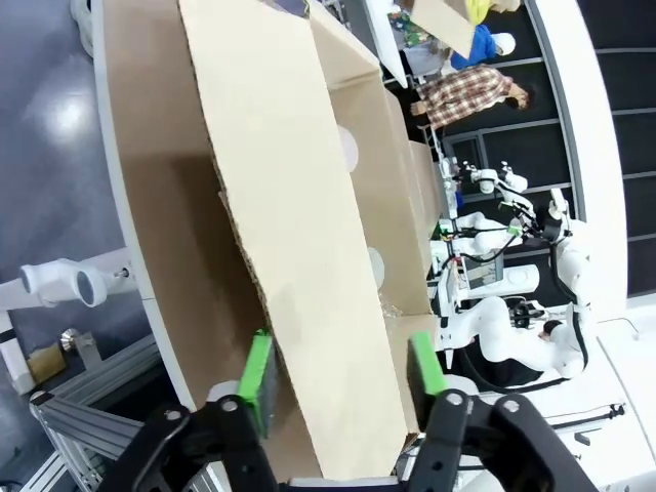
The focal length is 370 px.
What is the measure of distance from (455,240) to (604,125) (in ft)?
10.599

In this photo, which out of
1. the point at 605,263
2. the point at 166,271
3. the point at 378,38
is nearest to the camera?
the point at 166,271

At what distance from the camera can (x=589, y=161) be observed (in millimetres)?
3774

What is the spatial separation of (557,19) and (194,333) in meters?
5.096

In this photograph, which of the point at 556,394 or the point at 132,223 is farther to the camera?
the point at 556,394

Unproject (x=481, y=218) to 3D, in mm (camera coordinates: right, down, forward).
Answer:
(1286, -275, 2932)

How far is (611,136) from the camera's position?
3.546 metres

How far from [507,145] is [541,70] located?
1.124m

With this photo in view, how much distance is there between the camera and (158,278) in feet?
0.692

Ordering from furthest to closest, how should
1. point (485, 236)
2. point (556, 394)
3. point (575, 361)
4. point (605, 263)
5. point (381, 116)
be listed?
point (605, 263)
point (556, 394)
point (485, 236)
point (575, 361)
point (381, 116)

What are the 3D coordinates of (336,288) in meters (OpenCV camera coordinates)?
(0.005, 0.021, 0.214)

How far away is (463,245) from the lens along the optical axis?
7.692ft

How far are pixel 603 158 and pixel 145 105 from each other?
16.792ft

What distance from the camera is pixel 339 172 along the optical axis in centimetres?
23.6

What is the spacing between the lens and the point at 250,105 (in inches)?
6.26

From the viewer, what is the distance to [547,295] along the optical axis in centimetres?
473.5

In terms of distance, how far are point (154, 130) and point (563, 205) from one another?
97.1 centimetres

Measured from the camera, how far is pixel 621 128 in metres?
3.468

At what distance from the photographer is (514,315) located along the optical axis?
6.869 feet

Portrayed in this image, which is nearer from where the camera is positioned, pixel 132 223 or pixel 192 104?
pixel 132 223

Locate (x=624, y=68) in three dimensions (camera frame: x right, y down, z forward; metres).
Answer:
(3.748, -2.316, 3.166)

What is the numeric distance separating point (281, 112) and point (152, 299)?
13.3 centimetres
